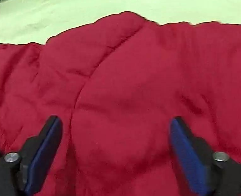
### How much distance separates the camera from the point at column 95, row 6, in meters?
0.374 m

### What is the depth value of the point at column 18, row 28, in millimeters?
428 mm

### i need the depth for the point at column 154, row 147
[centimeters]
11.7 cm

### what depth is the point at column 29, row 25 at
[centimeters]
41.6 cm

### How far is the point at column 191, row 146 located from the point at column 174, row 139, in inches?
0.8 in

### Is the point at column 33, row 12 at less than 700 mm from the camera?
yes

